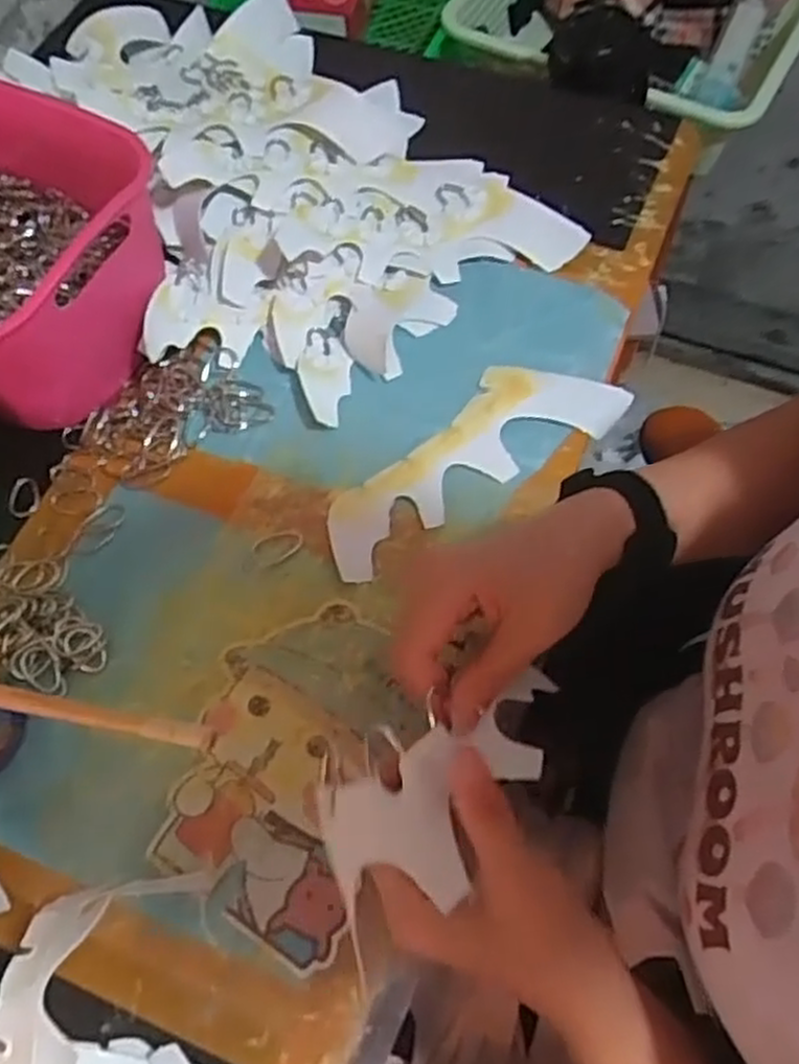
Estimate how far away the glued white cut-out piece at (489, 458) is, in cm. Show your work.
Edges: (337, 571), (628, 392)
True span ≈ 22.9 cm
Span in pixels = sqrt((628 - 337)^2 + (571 - 392)^2) = 342 px
Focal length ≈ 810 px
Depth = focal length * true span / span in pixels = 810 * 22.9 / 342 = 54.2 cm
